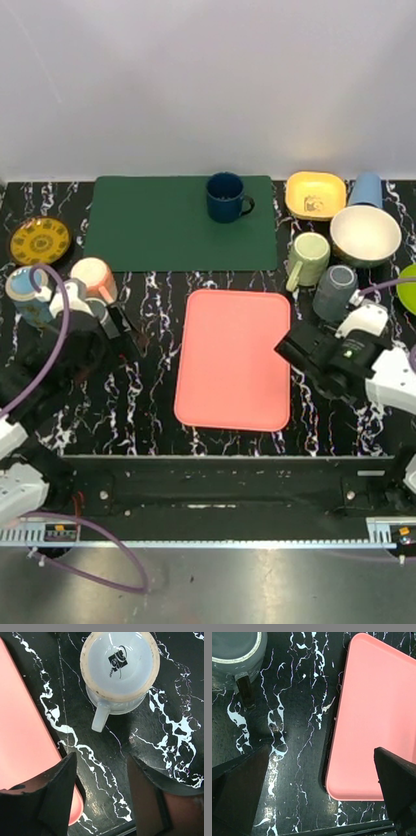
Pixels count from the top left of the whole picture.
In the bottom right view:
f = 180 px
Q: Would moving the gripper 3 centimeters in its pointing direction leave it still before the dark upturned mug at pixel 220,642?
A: yes
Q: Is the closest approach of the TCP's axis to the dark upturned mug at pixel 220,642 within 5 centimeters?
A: no
